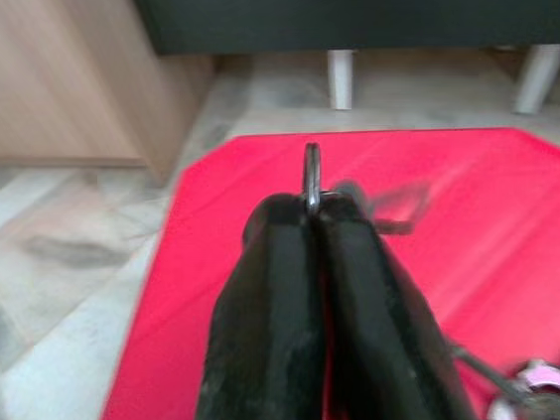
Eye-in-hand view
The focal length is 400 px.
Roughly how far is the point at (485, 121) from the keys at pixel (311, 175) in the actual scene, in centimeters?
~89.3 centimeters
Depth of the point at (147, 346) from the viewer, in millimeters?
~201 millimeters
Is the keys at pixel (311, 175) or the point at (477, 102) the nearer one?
the keys at pixel (311, 175)
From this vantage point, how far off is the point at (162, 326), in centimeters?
~20.5 centimeters
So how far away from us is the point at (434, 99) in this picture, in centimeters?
~91.5 centimeters
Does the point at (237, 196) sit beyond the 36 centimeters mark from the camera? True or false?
false
